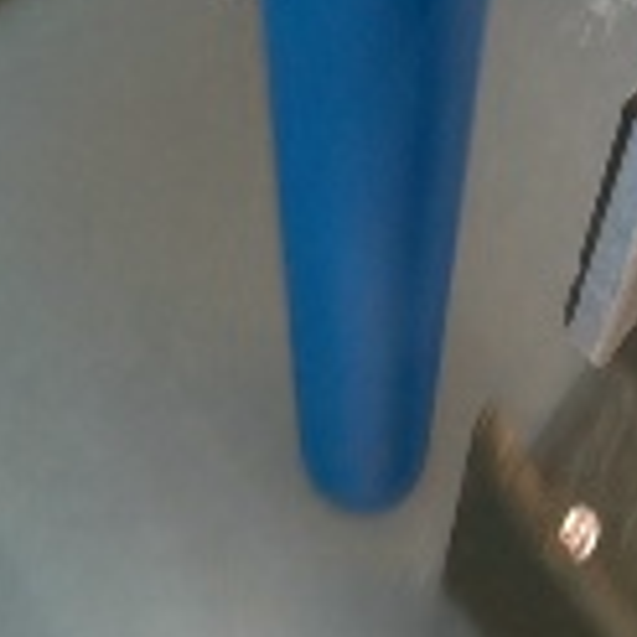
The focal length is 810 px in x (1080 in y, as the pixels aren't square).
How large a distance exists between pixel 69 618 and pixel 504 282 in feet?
0.510

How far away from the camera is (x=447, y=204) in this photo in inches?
6.19

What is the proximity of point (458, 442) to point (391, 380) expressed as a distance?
67 millimetres

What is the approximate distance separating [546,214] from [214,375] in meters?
0.122

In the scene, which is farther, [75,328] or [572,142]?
[572,142]

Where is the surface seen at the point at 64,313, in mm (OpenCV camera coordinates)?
(-83, -2, 272)

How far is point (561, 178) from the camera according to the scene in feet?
0.947

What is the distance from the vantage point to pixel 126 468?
249 mm

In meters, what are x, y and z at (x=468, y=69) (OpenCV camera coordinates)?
(0.026, -0.032, 0.135)

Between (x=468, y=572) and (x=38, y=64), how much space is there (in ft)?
0.731

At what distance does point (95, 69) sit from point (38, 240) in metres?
0.063

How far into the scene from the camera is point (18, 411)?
258 mm

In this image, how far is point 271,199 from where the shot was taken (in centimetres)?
28.9

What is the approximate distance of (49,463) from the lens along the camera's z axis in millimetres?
251

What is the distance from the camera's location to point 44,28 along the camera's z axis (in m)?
0.328

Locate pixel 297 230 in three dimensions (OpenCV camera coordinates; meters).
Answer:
(-0.004, -0.013, 0.162)

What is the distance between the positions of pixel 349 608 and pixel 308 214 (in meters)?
0.105

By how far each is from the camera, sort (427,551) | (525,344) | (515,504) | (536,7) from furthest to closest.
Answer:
(536,7)
(525,344)
(427,551)
(515,504)

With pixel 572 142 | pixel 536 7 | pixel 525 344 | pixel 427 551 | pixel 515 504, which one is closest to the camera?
pixel 515 504

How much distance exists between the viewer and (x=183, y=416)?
10.04 inches

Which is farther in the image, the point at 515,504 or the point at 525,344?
the point at 525,344

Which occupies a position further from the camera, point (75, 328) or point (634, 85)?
point (634, 85)

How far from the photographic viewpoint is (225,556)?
237 millimetres
